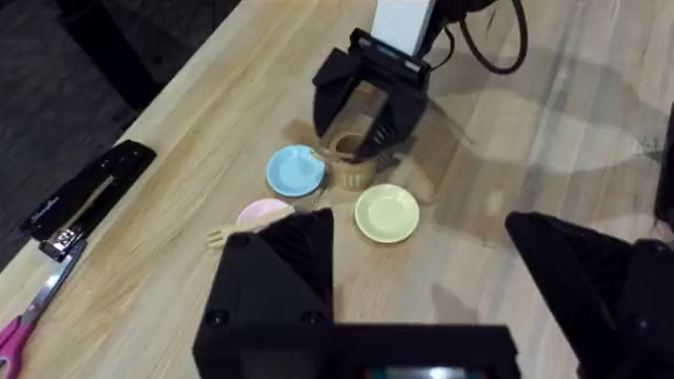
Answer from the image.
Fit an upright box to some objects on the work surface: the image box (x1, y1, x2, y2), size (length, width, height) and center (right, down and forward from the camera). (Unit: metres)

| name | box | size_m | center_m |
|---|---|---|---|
| black stapler | [20, 140, 156, 262] | [0.177, 0.042, 0.060] | [-0.318, 0.004, 0.493] |

